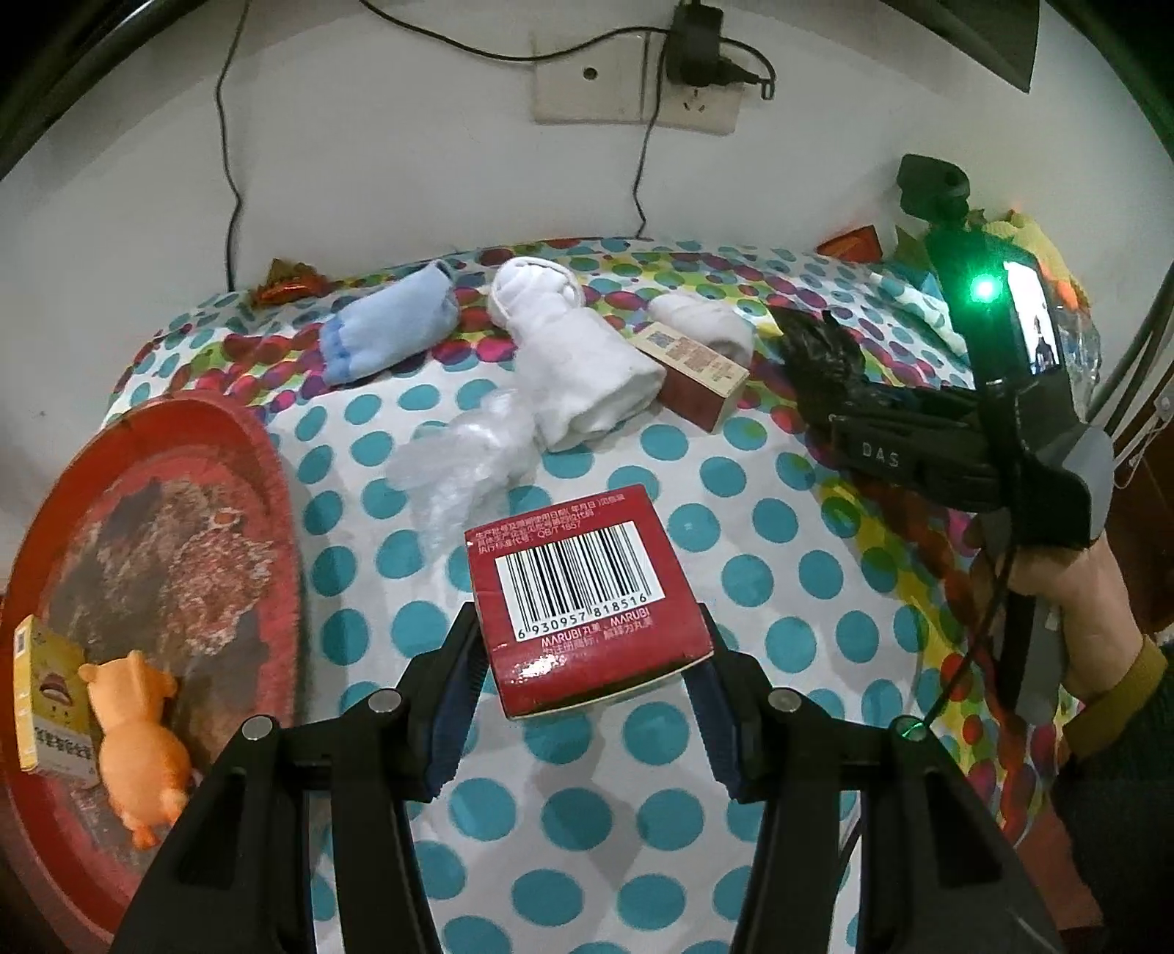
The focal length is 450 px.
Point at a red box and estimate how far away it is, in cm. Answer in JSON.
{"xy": [579, 579], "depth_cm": 9.3}
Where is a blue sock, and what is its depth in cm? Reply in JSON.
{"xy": [389, 329], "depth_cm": 23.5}
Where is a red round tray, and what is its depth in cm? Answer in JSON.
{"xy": [242, 469], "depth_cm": 20.4}
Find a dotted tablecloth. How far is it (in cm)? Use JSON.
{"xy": [778, 587], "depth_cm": 18.3}
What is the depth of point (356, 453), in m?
0.215
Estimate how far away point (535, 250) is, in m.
0.338
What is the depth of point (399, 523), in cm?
19.4
